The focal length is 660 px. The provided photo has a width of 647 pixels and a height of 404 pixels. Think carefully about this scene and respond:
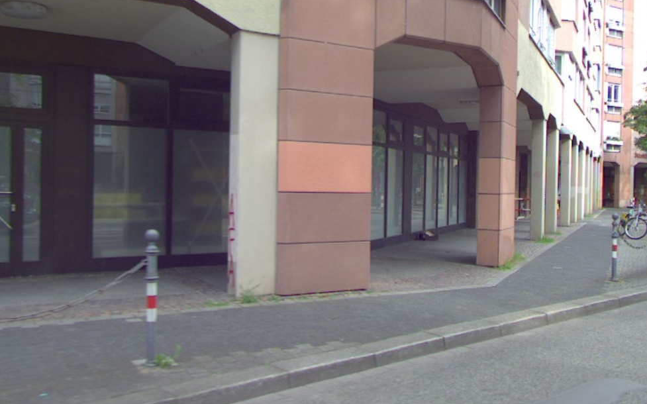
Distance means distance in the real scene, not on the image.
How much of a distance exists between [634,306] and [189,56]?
7064 millimetres

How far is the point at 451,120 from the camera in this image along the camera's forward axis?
62.8ft

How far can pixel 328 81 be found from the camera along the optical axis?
8.31 metres

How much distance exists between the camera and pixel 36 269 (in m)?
9.24

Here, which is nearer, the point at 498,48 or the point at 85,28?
the point at 85,28

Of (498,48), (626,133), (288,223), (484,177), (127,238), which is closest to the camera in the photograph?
(288,223)

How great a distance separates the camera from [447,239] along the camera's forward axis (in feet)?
52.3

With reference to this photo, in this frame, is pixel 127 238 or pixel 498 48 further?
pixel 498 48

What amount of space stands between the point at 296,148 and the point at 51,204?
12.5 ft

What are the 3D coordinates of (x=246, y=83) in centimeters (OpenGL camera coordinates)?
(-93, 136, -783)

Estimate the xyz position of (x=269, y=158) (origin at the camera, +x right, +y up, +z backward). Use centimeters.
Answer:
(-67, 52, -806)

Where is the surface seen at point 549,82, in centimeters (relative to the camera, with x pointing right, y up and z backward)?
(605, 308, -1762)

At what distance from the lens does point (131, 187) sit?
995 centimetres

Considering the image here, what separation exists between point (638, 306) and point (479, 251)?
3.12 meters

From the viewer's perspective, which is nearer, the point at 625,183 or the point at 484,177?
the point at 484,177

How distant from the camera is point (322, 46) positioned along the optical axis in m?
8.22

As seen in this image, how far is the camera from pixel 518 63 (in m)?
12.5

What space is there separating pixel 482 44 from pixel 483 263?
3.79m

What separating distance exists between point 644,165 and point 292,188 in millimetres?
53287

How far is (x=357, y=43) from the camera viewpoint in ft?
27.9

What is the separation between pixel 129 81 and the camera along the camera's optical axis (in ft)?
36.2

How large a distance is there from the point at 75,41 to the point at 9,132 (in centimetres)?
156

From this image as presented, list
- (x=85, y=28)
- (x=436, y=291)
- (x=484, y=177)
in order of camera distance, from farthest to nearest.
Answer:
(x=484, y=177) > (x=85, y=28) > (x=436, y=291)
